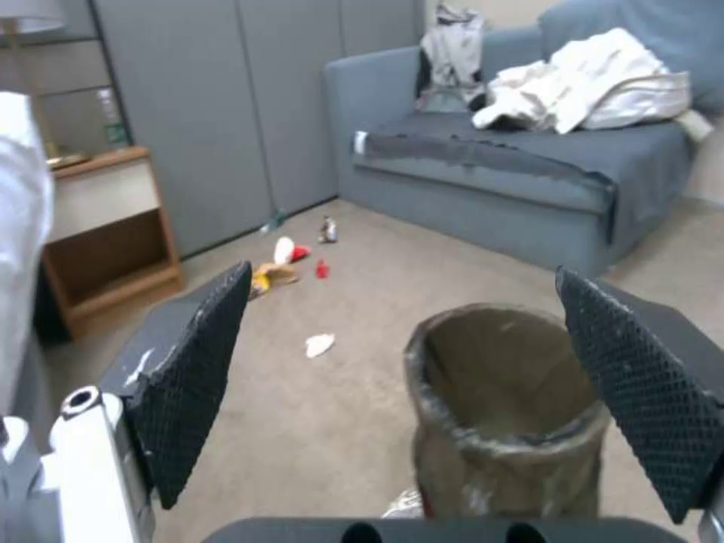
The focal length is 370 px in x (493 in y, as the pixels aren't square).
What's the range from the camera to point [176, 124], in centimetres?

Around 158.7 centimetres.

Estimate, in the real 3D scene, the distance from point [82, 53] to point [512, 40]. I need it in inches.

Around 67.5 inches.

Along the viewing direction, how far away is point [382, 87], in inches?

Around 73.7 inches.

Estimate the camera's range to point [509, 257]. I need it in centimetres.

Around 128.3 centimetres.

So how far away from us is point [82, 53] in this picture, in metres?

Around 1.341 metres.

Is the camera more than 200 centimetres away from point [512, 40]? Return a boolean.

False

